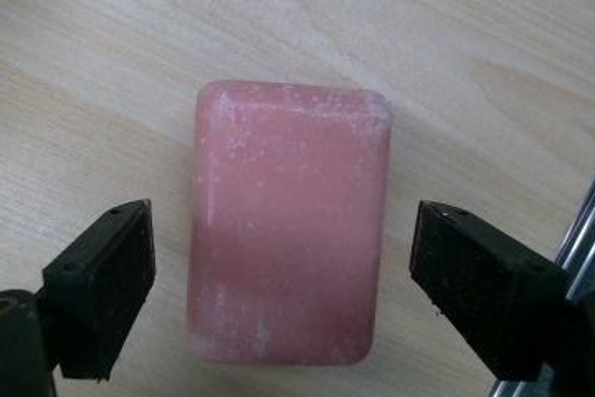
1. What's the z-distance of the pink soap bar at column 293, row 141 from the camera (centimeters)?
About 9.1 cm.
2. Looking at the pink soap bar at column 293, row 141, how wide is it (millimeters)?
About 49 mm.
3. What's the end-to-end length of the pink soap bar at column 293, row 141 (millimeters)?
About 74 mm.
